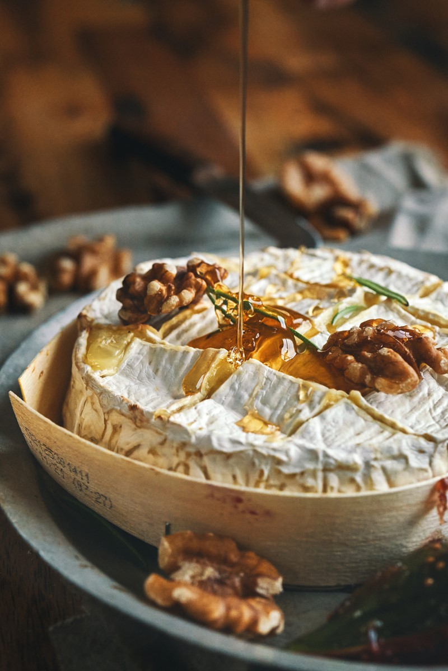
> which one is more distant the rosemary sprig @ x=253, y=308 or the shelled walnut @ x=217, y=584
the rosemary sprig
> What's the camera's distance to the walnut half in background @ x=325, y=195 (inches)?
~18.1 inches
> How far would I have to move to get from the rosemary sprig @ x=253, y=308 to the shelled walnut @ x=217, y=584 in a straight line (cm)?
~7.8 centimetres
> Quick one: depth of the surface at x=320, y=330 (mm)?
~304 millimetres
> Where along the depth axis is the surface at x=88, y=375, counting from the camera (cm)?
~29.5 centimetres
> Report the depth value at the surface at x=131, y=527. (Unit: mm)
~286 millimetres
